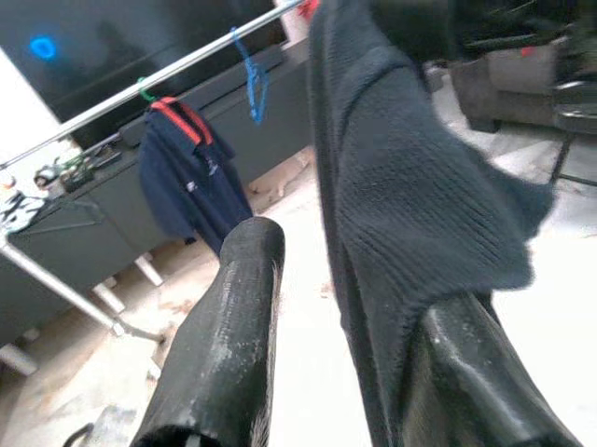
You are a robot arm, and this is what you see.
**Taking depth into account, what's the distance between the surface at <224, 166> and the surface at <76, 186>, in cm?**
About 59cm, straight-line.

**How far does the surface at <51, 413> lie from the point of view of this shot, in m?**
Approximately 1.22m.

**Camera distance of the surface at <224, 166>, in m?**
Estimated at 1.00m.

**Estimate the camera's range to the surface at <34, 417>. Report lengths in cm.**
The depth is 124cm.

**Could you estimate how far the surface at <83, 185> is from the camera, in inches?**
48in or so.

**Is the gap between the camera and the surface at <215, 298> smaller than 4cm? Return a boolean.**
false

